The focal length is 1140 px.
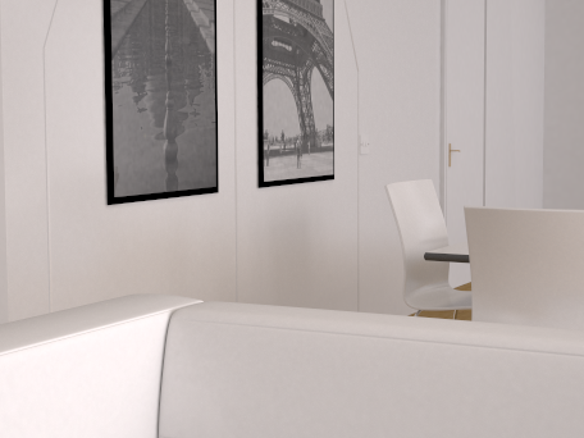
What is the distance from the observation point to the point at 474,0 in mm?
8173

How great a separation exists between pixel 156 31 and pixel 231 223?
1000 mm

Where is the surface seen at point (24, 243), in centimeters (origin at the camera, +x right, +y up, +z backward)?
(-92, -9, -388)

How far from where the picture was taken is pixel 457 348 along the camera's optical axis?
180 cm

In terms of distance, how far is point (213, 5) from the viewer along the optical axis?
485 cm

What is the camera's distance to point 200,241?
4.86 metres

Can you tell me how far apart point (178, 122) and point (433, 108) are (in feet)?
9.44

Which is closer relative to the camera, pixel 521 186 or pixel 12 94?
pixel 12 94

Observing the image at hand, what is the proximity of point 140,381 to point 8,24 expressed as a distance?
6.93ft

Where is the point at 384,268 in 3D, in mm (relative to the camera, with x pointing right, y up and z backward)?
(535, -285, -6597)

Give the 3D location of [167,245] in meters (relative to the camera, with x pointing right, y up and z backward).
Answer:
(-0.51, -0.11, -4.64)

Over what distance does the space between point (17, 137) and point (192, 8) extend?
119 cm

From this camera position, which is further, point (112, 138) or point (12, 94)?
point (112, 138)

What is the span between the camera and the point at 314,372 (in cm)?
191

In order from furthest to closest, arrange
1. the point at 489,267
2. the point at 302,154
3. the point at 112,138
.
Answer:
the point at 302,154 > the point at 112,138 > the point at 489,267

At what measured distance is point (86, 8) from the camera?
412 cm

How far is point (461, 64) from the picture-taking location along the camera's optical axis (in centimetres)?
800

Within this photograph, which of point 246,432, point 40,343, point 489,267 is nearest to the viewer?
point 40,343

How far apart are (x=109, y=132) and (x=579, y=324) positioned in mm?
1869

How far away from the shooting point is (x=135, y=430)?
78.5 inches

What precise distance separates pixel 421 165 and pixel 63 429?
539 centimetres

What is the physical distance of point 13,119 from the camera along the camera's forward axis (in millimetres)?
3806

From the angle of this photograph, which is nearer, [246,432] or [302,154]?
[246,432]
